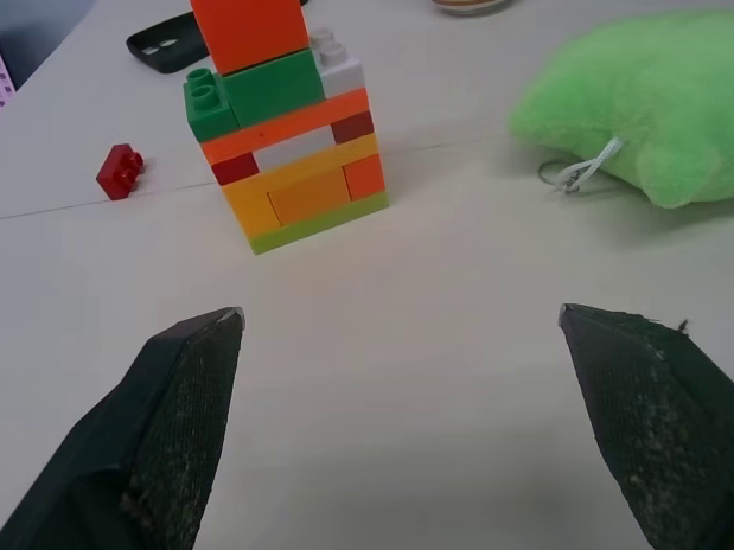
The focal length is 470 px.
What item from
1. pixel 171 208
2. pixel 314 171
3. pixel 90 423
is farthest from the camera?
pixel 171 208

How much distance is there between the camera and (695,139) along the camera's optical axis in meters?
0.158

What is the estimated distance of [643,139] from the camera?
0.575 feet

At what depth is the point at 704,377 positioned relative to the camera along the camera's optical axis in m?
0.065

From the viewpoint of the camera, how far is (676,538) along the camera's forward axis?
0.067 m

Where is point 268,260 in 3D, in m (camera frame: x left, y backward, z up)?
(0.047, -0.226, 0.007)

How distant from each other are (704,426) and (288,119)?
17.6cm

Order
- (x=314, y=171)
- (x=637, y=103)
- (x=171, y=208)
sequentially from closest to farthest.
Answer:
(x=637, y=103) → (x=314, y=171) → (x=171, y=208)

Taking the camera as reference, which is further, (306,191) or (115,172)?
(115,172)

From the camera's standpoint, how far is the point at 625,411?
7.8 cm

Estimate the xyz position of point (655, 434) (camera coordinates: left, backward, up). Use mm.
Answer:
(-43, -70, -24)

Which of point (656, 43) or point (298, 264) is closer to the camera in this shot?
point (656, 43)

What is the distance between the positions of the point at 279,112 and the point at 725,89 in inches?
6.30

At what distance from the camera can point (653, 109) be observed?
0.167 metres

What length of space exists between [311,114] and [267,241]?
6.4 cm

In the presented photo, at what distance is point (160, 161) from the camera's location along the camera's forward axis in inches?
11.98

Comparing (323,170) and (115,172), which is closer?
(323,170)

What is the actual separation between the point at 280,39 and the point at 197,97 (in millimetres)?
42

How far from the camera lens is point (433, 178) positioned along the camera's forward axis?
9.48 inches

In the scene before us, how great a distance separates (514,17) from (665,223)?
0.714 feet

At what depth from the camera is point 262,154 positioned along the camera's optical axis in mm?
202

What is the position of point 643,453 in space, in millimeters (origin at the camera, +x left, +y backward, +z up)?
(-43, -73, -28)

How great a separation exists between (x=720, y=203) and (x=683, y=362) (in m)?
0.168
